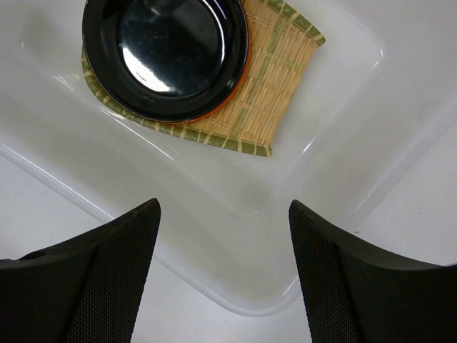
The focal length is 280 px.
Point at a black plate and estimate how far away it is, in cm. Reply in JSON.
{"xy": [168, 58], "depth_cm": 26.6}
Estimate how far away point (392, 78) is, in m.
0.286
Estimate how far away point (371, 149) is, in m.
0.231
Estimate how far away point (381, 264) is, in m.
0.065
